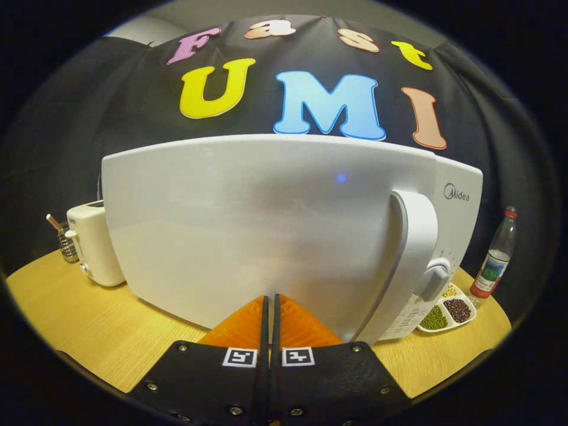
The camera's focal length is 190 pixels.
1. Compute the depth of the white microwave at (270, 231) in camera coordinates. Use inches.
about 4.8 inches
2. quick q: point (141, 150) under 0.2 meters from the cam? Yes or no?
yes
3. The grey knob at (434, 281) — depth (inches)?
about 4.4 inches
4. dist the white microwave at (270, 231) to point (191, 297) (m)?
about 0.123 meters
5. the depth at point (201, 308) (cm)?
about 16.2 centimeters
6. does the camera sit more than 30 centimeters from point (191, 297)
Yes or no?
no
